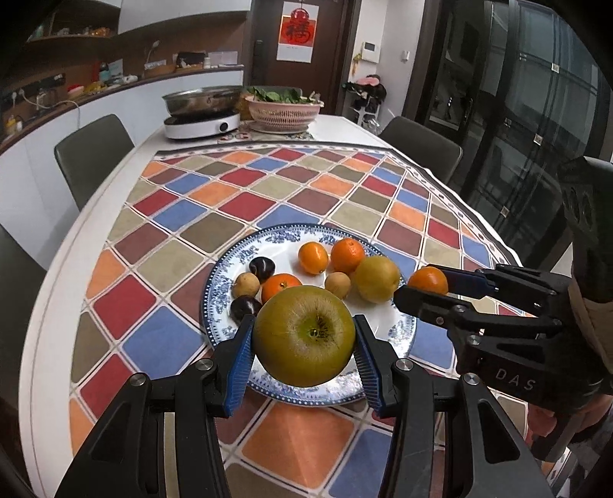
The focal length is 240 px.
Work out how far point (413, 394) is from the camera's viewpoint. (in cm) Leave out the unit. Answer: 5.8
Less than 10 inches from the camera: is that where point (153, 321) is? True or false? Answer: True.
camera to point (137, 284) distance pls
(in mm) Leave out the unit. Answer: 221
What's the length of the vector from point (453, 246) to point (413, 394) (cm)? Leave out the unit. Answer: 36.7
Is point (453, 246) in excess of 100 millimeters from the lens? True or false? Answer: True.
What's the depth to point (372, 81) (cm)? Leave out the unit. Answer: 159.1
